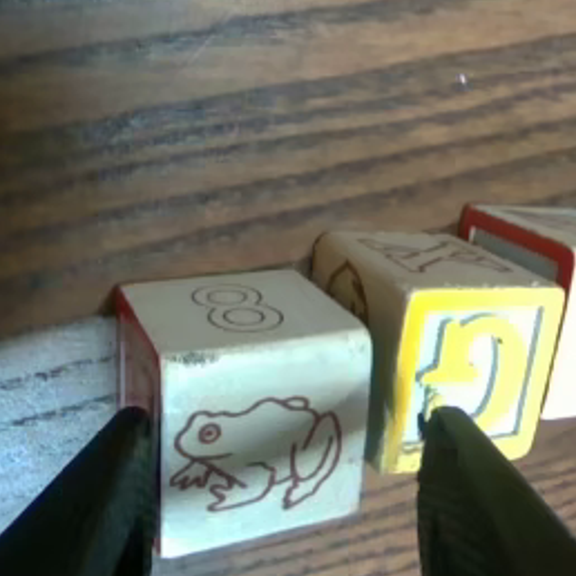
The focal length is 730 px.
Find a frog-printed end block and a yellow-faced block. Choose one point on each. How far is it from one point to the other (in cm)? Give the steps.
Frog-printed end block: at (260, 349), depth ≈ 9.4 cm
Yellow-faced block: at (458, 311), depth ≈ 10.5 cm
Gap in the image plane ≈ 2.9 cm
Depth gap = 10.5 − 9.4 = 1.1 cm
Total distance = √(gap in the image plane² + depth gap²) = √(2.9² + 1.1²) = 3.1 cm
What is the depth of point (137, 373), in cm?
10.3
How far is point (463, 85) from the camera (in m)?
0.132
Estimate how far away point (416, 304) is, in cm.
10.2
